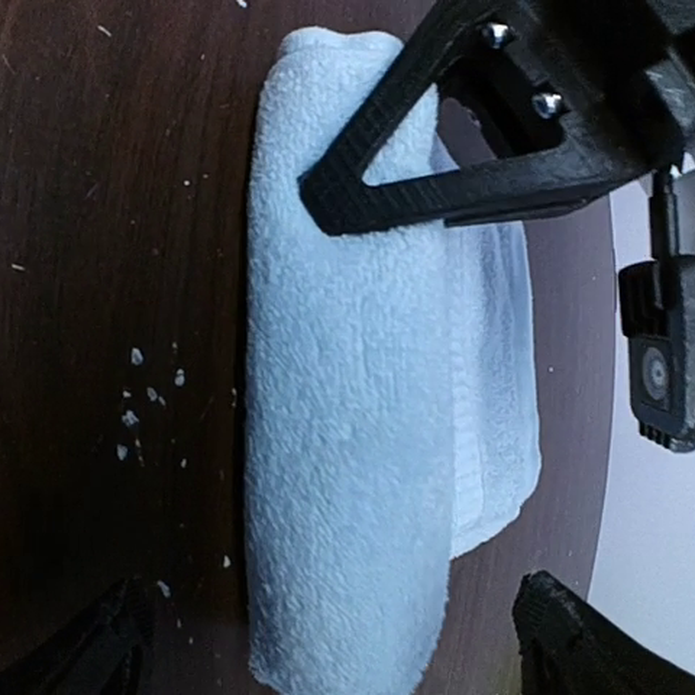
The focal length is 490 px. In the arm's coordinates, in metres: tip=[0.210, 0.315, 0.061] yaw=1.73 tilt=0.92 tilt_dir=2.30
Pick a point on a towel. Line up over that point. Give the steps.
Towel: at (394, 455)
Where the gripper would land: (205, 548)
Error right in the picture ≈ 0.026 m
Error up in the picture ≈ 0.029 m
Picture right, in the arm's axes = (cos(yaw), sin(yaw)) = (cos(1.73), sin(1.73)) = (-0.159, 0.987)
Picture up, in the arm's axes = (-sin(yaw), cos(yaw)) = (-0.987, -0.159)
Move = error right × picture right + error up × picture up = 0.026 × (-0.159, 0.987) + 0.029 × (-0.987, -0.159) = (-0.033, 0.021) m
Target = tip + move = (0.210, 0.315) + (-0.033, 0.021) = (0.177, 0.336) m
Distance to move = √((-0.033)² + 0.021²) = 0.039 m
Lined up before the move (within 0.02 m)? 0.039 ≥ 0.02, so no
